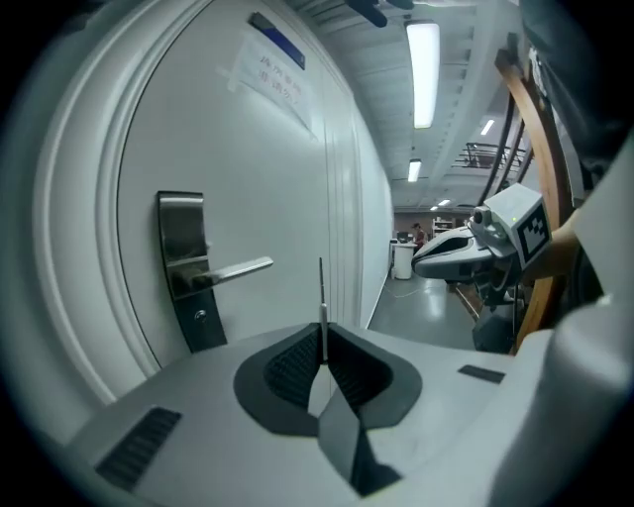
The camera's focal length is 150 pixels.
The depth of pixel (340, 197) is 26.5 inches.
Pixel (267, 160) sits 12.2 inches from the camera.
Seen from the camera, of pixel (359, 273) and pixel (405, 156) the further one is pixel (405, 156).
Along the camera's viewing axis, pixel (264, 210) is 12.6 inches out.
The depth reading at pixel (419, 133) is 68.1 inches.
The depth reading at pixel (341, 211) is 27.1 inches.
